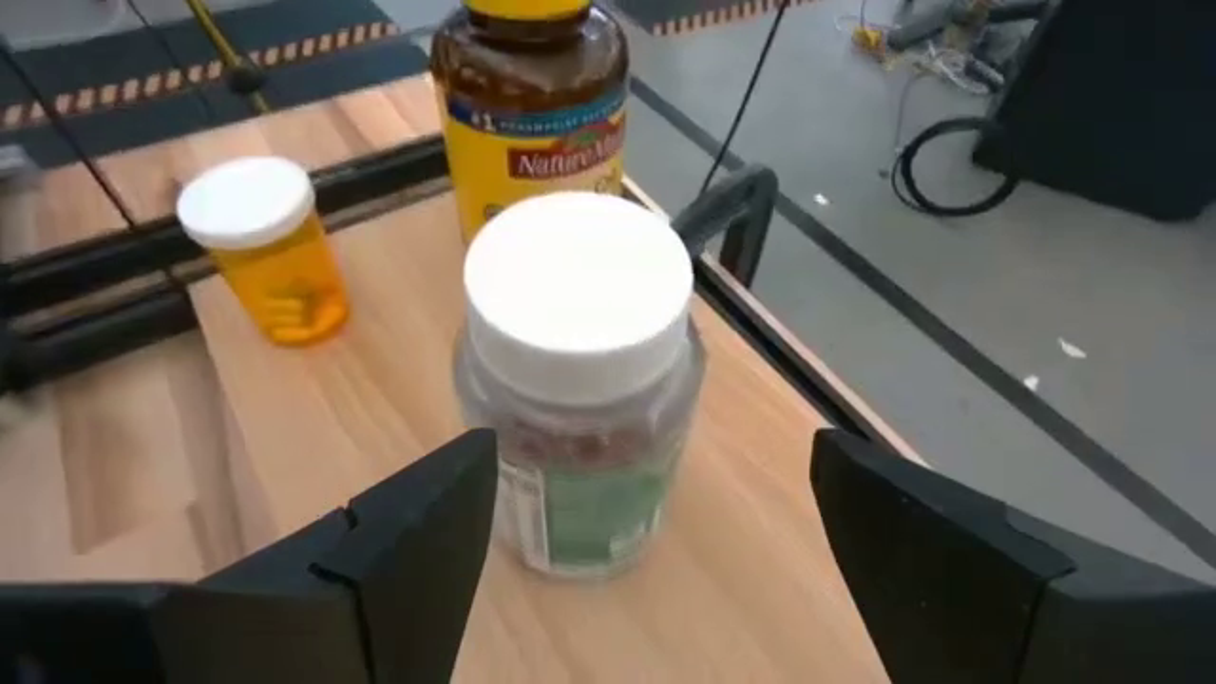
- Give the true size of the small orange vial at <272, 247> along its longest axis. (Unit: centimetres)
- 7.5 centimetres
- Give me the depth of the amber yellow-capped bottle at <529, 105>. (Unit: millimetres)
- 206 millimetres
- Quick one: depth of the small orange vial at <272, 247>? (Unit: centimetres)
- 22.1 centimetres
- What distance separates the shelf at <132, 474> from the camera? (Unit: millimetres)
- 269 millimetres
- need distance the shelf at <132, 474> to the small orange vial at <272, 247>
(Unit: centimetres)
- 13.6 centimetres
